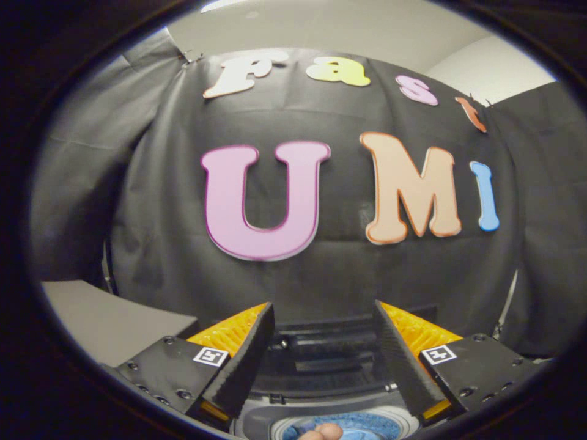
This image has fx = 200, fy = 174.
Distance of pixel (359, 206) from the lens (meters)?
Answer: 0.420 m, roughly.
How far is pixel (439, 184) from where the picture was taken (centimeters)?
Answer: Roughly 42.4 cm.
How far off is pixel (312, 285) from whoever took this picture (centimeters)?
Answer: I'd say 41.7 cm.
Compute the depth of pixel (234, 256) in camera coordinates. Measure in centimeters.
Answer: That's 43.0 cm.
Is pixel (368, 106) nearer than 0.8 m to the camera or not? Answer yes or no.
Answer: Yes.
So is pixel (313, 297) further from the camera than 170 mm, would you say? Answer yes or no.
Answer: Yes.
